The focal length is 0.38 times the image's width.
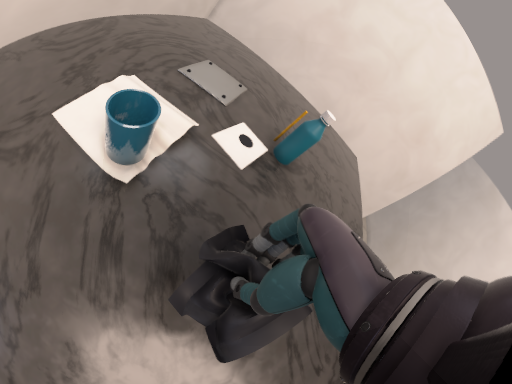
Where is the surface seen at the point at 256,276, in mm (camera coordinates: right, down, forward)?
(0, 73, 158)

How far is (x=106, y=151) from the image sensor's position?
0.763 ft

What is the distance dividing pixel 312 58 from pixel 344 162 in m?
1.068

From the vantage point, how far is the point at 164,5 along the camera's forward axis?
82.5cm

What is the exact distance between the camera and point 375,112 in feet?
4.558

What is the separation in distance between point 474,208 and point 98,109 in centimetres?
289.5

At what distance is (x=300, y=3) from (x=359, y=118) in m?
1.130

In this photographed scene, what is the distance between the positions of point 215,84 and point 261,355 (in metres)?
0.640

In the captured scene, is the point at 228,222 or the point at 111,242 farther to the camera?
the point at 228,222

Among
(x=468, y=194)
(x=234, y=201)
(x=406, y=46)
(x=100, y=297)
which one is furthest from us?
(x=468, y=194)

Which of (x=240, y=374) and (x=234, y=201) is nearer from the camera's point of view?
(x=240, y=374)

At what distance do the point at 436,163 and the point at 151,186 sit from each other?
2.261 meters

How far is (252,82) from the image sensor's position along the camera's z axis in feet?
2.192

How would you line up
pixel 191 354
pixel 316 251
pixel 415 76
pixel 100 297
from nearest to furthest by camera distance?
pixel 316 251 → pixel 100 297 → pixel 191 354 → pixel 415 76

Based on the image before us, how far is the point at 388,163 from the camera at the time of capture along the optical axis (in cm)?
161.0

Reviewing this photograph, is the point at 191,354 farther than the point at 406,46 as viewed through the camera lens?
No

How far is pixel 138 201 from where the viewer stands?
249mm

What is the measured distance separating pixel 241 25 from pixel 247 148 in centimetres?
162.7

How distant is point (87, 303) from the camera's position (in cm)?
14.4

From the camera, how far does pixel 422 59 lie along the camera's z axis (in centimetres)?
90.7

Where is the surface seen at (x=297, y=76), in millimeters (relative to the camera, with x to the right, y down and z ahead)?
(360, -1001, 1469)

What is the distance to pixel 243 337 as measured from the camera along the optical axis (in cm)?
13.3

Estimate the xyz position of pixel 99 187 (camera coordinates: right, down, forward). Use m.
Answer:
(-0.223, -0.006, 0.217)
